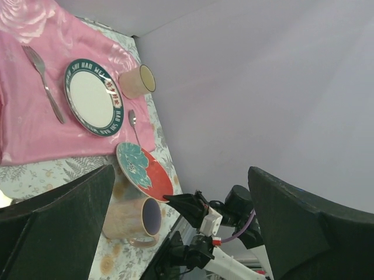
**Along the viewing direction, how far away is the plate at (140, 169)?
[1] 1428 mm
[2] 667 mm
[3] 311 mm
[4] 145 mm**
[2] 667 mm

**How far away does the spot at (132, 30) sit from the point where this was shot?
[1] 841 mm
[2] 394 mm**
[1] 841 mm

**Ranking the spot at (166, 270) and the spot at (35, 65) by distance from the camera, which comes out farther?
[1] the spot at (35, 65)
[2] the spot at (166, 270)**
[2] the spot at (166, 270)

**How far from the camera would you say the spot at (133, 38) is?
[1] 421 mm
[2] 193 mm
[3] 1997 mm
[4] 916 mm**
[4] 916 mm

**Which is farther away in this picture, the spot at (204, 15) or the spot at (295, 266)?
[1] the spot at (204, 15)
[2] the spot at (295, 266)**
[1] the spot at (204, 15)

**The spot at (113, 228) is how far from the camera?
[1] 505 mm
[2] 939 mm
[3] 1748 mm**
[1] 505 mm

